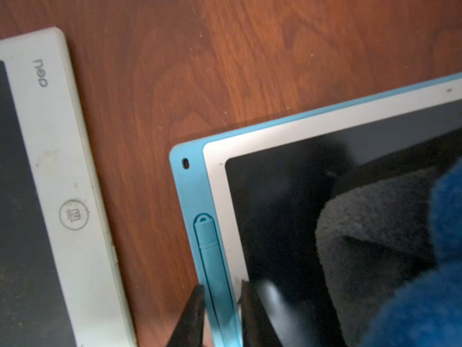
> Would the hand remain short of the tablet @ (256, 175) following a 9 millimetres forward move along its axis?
Yep.
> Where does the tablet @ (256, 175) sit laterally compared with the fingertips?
Something like 0.015 metres right.
